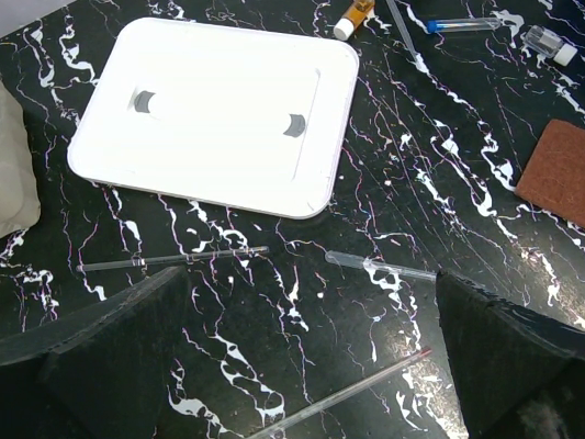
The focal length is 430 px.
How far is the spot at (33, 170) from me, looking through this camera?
49.9 centimeters.

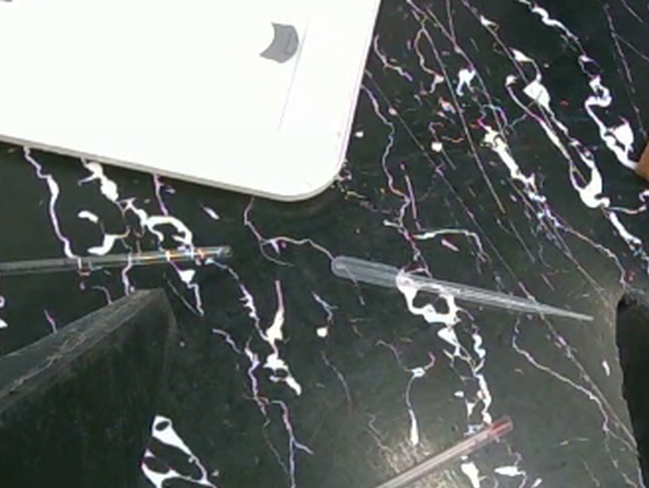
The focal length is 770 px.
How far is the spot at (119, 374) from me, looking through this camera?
12.7 centimeters.

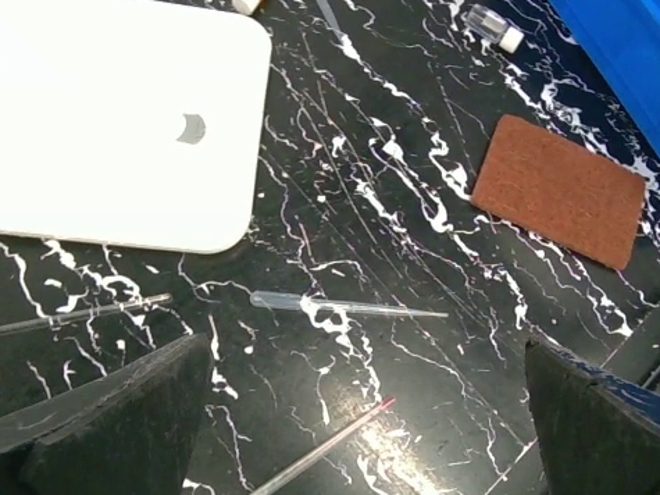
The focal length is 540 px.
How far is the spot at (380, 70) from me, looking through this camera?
50.4 centimeters.

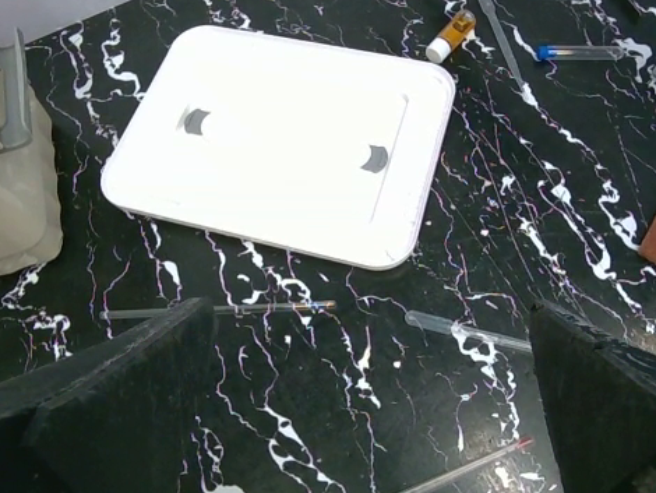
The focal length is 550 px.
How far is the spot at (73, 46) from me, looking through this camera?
61.4 centimeters.

